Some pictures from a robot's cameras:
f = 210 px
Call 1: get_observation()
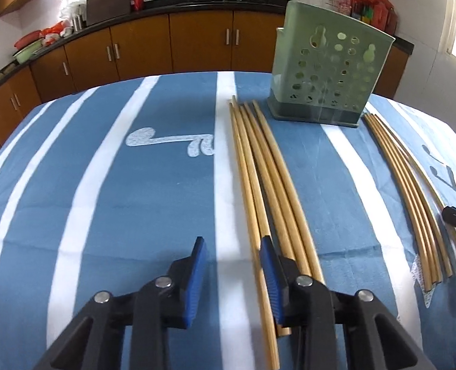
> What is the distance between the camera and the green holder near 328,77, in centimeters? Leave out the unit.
18.3
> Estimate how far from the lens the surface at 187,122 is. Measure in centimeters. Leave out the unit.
21.9
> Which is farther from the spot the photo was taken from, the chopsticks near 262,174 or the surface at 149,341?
chopsticks near 262,174
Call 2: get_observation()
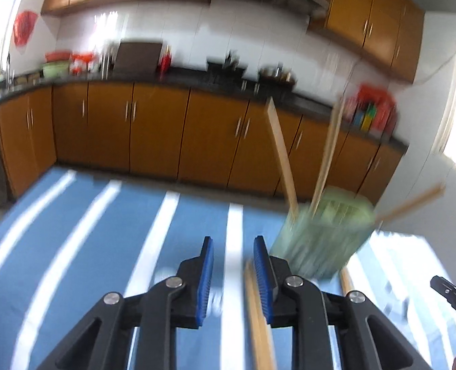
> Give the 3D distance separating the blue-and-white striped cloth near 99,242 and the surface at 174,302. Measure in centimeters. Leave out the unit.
27.3
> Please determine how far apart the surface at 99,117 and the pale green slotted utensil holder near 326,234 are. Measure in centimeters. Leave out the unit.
148.2
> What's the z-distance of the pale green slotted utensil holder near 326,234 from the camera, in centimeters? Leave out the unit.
23.2
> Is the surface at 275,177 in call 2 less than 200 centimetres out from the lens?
yes
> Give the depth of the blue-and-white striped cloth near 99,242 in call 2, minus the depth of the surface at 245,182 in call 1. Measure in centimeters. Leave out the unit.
11.1
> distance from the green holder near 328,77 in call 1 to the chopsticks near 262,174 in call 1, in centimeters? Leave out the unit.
13.6
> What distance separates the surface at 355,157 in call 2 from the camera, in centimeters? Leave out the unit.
140.9
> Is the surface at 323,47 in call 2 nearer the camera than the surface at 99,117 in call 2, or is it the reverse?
surface at 99,117 in call 2
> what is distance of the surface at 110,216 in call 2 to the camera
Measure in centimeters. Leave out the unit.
32.1
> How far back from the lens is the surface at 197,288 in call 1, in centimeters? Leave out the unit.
8.2
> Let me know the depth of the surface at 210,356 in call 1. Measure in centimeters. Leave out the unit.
8.5
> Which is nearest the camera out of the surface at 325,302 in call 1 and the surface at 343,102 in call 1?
surface at 325,302 in call 1
